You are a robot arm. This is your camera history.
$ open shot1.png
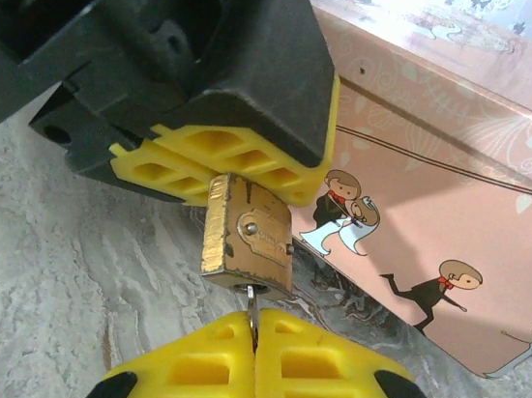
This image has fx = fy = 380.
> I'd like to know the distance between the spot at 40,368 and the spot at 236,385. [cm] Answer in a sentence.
I'd say 9.6 cm.
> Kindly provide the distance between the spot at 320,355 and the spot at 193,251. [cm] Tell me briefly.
11.0 cm
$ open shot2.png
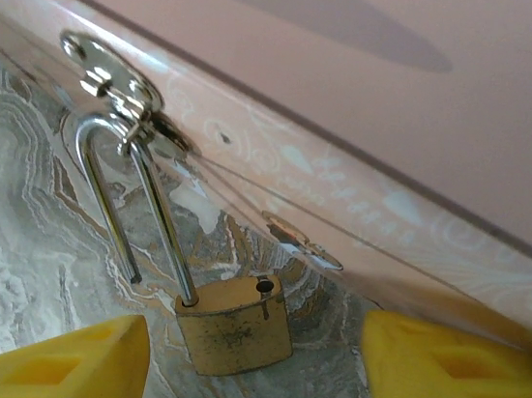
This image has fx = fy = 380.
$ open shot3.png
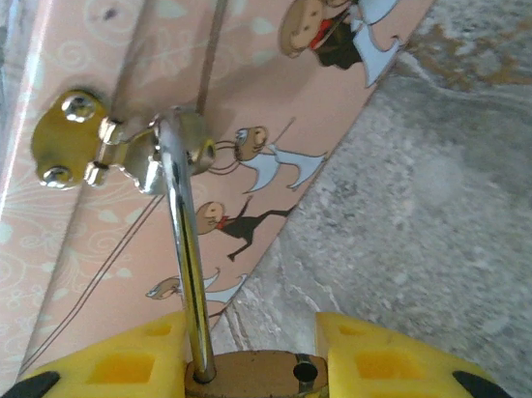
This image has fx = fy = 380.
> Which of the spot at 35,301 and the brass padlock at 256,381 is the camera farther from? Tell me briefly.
The spot at 35,301, I'd say.
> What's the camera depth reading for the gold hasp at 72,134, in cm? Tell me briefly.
Looks like 7.4 cm.
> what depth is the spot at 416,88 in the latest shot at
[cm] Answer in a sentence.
The camera is 10.0 cm from the spot at 416,88 in the latest shot.
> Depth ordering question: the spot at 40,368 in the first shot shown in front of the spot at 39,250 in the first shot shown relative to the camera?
Yes.
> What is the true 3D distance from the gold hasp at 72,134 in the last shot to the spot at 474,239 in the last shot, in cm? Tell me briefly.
About 9.0 cm apart.
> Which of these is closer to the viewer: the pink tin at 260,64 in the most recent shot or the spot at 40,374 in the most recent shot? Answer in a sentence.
Pretty sure it's the spot at 40,374 in the most recent shot.
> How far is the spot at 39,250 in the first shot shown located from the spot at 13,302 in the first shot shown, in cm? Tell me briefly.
About 2.2 cm apart.
